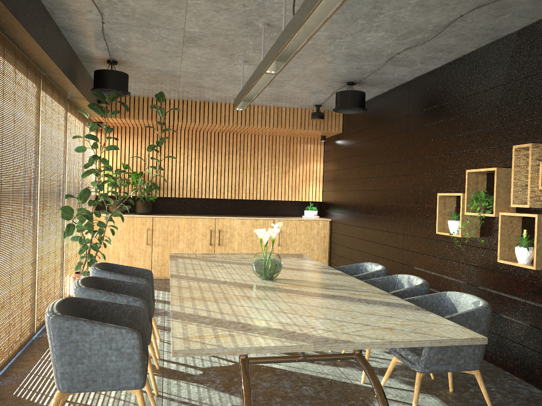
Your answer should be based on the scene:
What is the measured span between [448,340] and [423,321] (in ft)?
1.29

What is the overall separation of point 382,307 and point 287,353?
79.7 inches

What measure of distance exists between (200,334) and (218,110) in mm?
6863

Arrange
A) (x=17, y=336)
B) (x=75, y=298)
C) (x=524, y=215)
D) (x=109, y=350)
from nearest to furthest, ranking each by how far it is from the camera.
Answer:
(x=109, y=350) < (x=75, y=298) < (x=524, y=215) < (x=17, y=336)

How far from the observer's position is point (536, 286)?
14.6 ft

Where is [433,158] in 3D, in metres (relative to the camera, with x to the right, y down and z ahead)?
(2.16, -0.59, 6.23)

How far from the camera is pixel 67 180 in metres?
6.94

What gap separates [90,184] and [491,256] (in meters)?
7.13

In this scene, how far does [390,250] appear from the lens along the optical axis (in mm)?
7362

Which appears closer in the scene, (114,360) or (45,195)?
(114,360)

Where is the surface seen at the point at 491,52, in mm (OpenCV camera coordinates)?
(2426, -1653, 5153)

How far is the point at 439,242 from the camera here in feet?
19.9

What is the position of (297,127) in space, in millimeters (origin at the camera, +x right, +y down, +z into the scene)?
(523, -1505, 9365)

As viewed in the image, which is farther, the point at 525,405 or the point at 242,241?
the point at 242,241

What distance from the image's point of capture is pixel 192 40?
5.44 metres

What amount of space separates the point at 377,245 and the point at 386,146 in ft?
5.37

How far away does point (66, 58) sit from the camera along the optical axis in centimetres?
555

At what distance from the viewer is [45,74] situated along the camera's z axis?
18.0 ft

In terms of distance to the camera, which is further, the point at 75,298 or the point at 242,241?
the point at 242,241

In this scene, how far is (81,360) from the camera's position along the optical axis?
3.00 metres

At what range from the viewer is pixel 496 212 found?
184 inches

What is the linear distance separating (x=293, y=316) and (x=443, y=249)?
349cm

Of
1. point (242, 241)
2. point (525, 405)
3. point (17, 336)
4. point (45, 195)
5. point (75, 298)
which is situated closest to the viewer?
point (75, 298)
